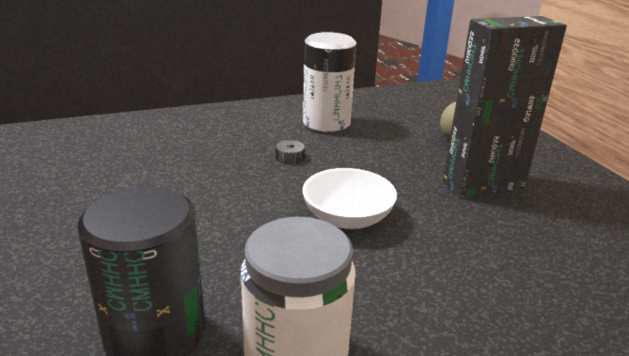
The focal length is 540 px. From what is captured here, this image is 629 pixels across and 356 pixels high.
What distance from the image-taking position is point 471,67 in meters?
0.545

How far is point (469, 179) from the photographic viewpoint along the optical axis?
590 mm

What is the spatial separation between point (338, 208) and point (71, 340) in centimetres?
27.5

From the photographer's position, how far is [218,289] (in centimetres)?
45.9

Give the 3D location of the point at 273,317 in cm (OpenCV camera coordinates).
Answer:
(-2.5, 8.5, 33.6)

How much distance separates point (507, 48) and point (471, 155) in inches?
4.56

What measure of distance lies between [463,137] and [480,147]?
21mm

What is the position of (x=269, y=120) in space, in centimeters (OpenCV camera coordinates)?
(-6.3, -8.1, 76.5)

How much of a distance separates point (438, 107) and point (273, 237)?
21.26 inches

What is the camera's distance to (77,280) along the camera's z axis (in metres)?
0.464

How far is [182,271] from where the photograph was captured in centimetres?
36.0

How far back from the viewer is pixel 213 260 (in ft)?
1.615

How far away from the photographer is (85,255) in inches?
13.71

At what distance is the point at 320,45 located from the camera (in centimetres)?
67.5

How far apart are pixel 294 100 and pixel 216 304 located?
45.0cm

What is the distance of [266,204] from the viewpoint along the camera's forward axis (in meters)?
0.576

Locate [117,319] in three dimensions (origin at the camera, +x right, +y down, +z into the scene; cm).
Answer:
(-12.8, 9.3, 35.9)
